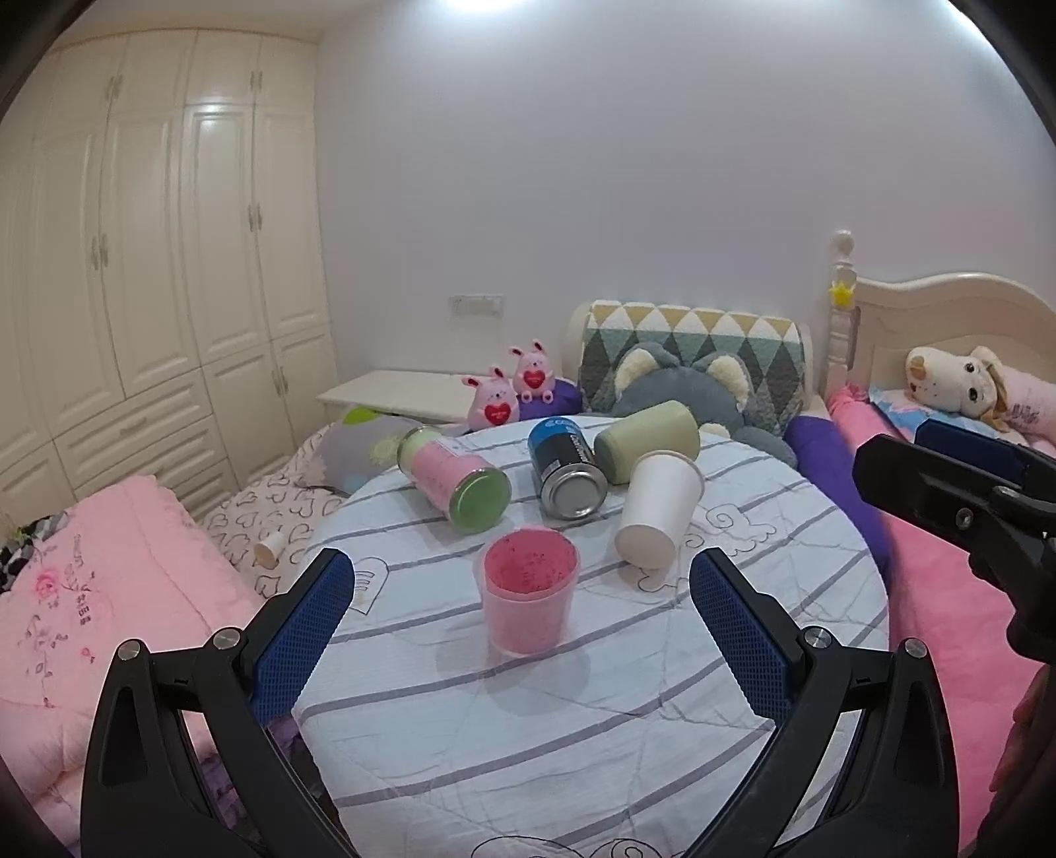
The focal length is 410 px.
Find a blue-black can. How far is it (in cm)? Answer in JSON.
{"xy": [573, 487], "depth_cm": 37.8}
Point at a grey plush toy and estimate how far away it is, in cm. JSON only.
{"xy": [713, 389], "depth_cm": 94.5}
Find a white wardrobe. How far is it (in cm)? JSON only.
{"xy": [210, 287], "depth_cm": 134.2}
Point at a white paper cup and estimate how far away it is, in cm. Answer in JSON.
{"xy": [665, 490], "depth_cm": 32.6}
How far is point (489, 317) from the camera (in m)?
1.573
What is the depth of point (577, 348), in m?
1.240
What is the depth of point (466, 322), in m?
1.628
